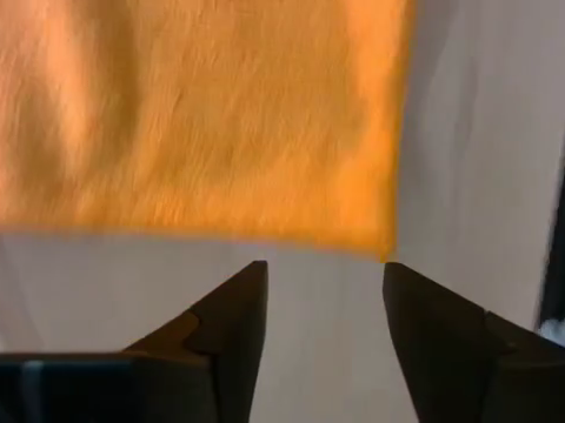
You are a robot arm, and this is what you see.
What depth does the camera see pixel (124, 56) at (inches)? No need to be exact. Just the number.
5
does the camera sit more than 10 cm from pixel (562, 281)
Yes
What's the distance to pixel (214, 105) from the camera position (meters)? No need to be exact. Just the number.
0.13
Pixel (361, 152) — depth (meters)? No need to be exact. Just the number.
0.14
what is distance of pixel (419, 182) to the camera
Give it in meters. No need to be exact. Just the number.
0.15
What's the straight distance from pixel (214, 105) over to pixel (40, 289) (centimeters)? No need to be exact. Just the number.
9
